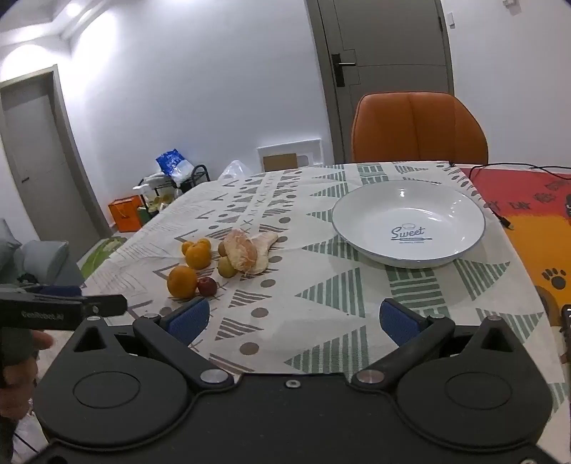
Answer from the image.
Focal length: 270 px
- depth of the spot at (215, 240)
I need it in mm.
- The camera is 421 millimetres from the spot at (215, 240).
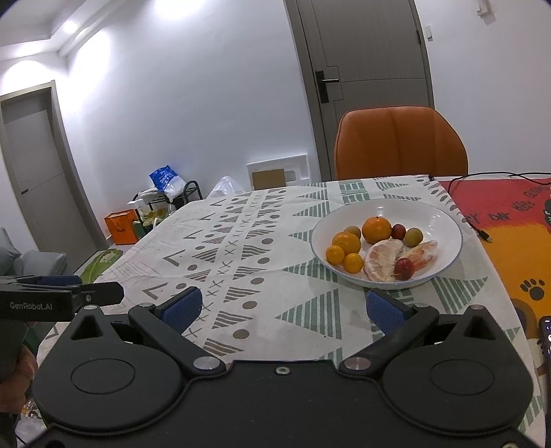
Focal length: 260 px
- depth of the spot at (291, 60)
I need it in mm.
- The camera is 1470 millimetres from the spot at (291, 60).
